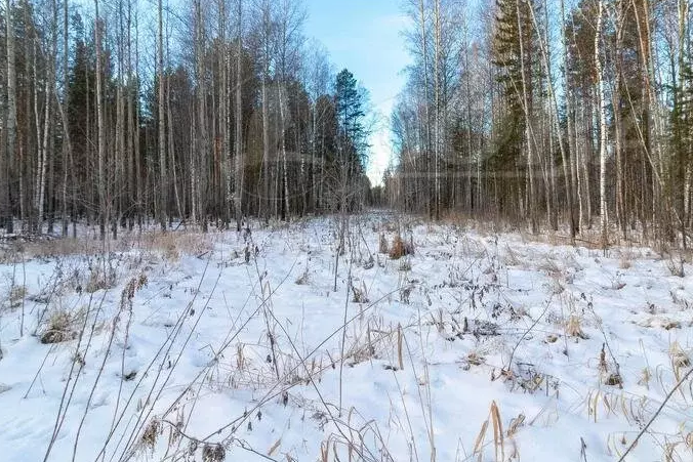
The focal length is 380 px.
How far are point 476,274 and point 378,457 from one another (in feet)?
12.3

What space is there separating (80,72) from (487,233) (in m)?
22.7

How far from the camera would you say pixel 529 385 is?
2.07 m

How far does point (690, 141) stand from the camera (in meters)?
6.25

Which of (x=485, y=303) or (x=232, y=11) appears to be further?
(x=232, y=11)

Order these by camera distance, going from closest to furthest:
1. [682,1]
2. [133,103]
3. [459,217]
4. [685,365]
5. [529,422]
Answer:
[529,422]
[685,365]
[682,1]
[459,217]
[133,103]

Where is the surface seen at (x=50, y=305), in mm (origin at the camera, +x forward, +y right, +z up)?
(3447, -2445, -603)

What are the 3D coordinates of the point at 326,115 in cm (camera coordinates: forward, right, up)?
(2345, -112, 729)

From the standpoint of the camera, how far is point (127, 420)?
6.08 ft

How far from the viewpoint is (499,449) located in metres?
1.61

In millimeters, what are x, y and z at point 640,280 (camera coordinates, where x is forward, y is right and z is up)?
(4464, 3606, -589)

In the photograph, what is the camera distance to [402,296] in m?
3.76

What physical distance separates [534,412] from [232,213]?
2152 centimetres

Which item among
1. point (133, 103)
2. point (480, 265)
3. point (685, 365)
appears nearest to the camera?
point (685, 365)

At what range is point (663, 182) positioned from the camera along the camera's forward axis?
6.62 metres

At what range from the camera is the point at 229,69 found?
14.7 m

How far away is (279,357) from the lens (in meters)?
2.51

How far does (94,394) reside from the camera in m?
2.11

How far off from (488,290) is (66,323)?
3.66 metres

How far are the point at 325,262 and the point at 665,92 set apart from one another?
341 inches

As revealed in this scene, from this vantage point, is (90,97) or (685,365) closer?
(685,365)

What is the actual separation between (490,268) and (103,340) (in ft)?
13.5

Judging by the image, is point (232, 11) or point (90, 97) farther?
point (90, 97)
